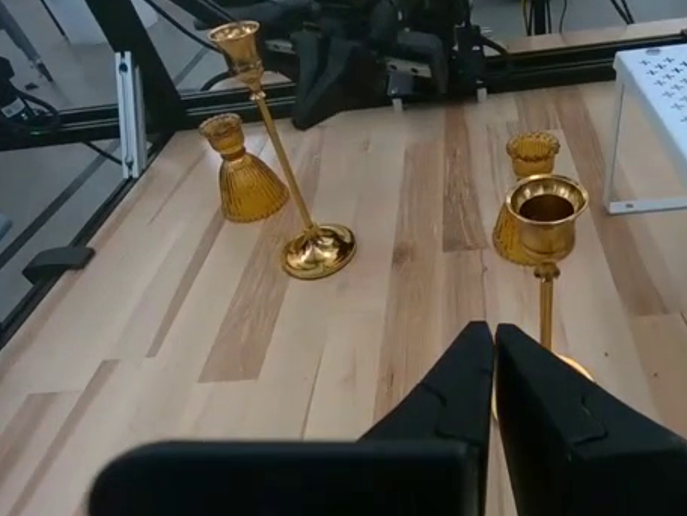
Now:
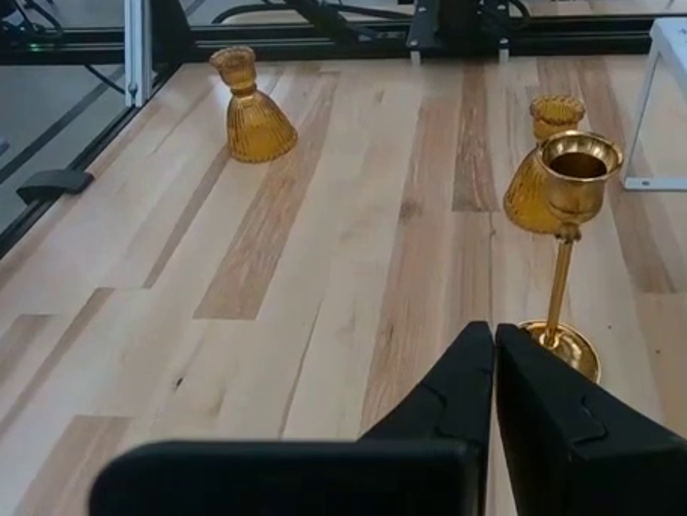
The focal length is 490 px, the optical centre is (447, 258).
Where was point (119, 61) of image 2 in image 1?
[115, 135]
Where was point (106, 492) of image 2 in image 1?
on the gripper
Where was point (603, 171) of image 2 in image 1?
[570, 211]
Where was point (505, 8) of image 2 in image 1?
[480, 49]
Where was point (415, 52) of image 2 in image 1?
[396, 99]
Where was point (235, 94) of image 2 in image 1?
[226, 158]
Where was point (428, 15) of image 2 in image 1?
[406, 64]
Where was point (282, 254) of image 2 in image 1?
[281, 310]
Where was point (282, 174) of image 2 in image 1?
[276, 230]
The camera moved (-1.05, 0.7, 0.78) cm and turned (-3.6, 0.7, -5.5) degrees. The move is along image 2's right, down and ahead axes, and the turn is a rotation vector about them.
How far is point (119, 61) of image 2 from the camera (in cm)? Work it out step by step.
Match in image 1: (115, 135)
Lens distortion: small
Corrected for the turn = (115, 135) rotated by (3.6, -0.7, 5.5) degrees = (115, 68)
Parallax in y = 68 − 61 = 7 px, too small to triangulate
Depth ≈ 62.6 cm
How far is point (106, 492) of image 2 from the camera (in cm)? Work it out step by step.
Match in image 1: it moves with the camera, so can't triangulate
Depth ≈ 3.5 cm
